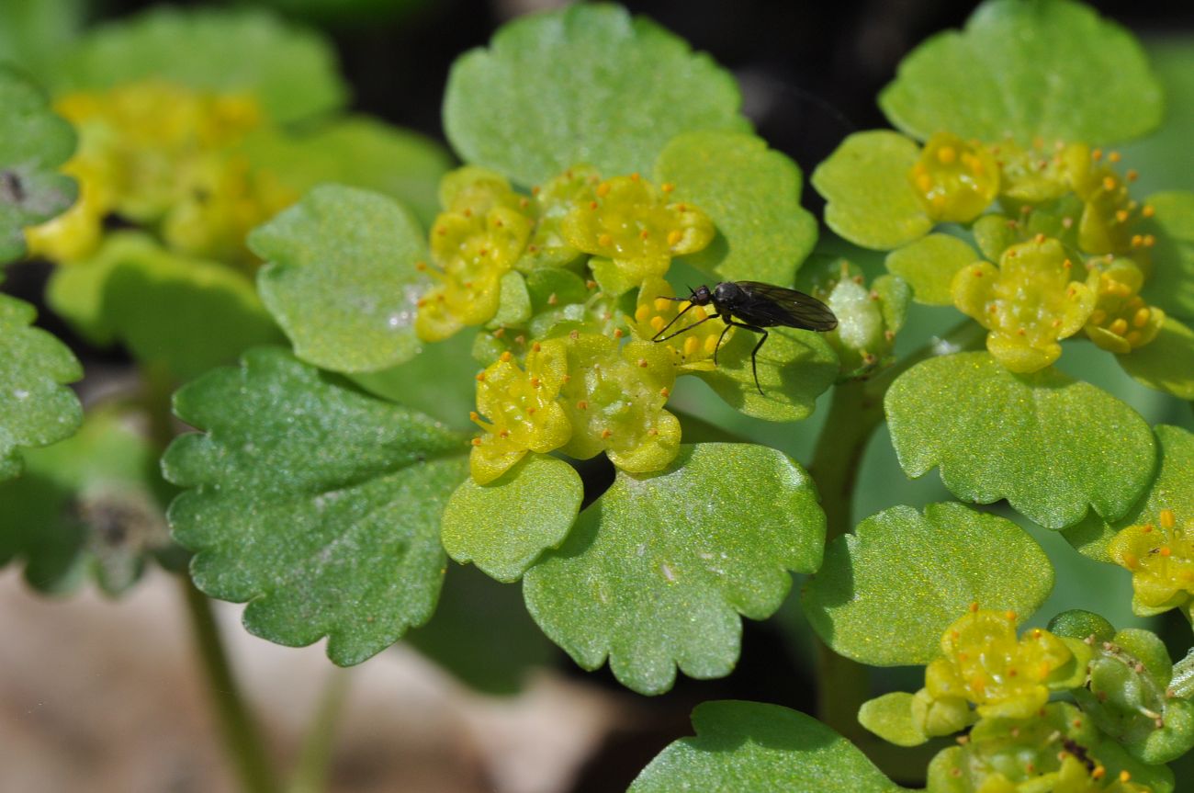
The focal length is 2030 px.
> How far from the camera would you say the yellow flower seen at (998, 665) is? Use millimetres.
approx. 79 mm
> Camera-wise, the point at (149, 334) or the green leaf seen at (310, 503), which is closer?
the green leaf seen at (310, 503)
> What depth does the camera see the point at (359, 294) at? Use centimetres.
approx. 9.2 cm
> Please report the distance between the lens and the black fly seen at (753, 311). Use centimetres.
approx. 8.5 cm
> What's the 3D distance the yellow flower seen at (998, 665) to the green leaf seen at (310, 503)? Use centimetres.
approx. 3.0 cm
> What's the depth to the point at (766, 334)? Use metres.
approx. 0.086 m
